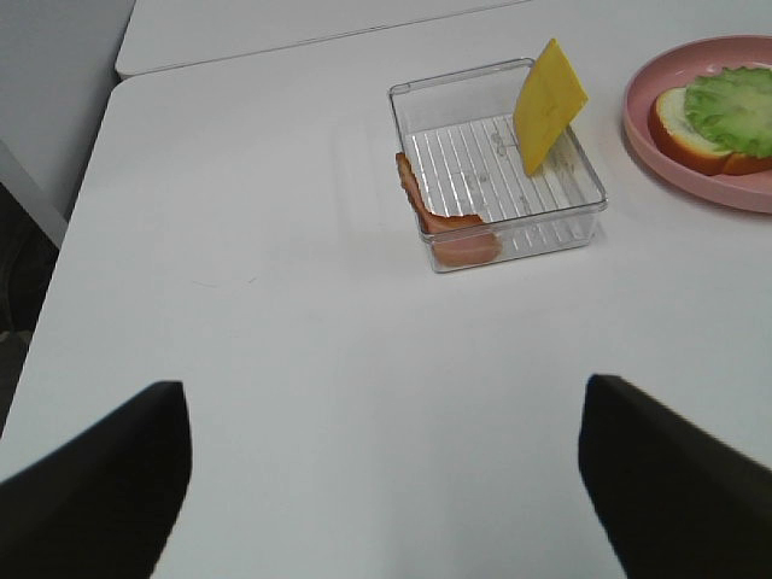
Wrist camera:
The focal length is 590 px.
left shift needed to align gripper with the bread slice at x=673, y=135?
no
How far is the cheese laterally from where the fingertips are, in inches?
right 5.5
What vertical jog, in the end effector's frame, puts the fingertips in line with the cheese, in inches?
up 1.0
Estimate how much forward motion is left before the fingertips draw even with the bread slice at x=673, y=135. (Unit: inches) Digits only.
14.8
Along the gripper's forward direction, how far do the fingertips have left to the cheese, in inches? Digits only.
15.5
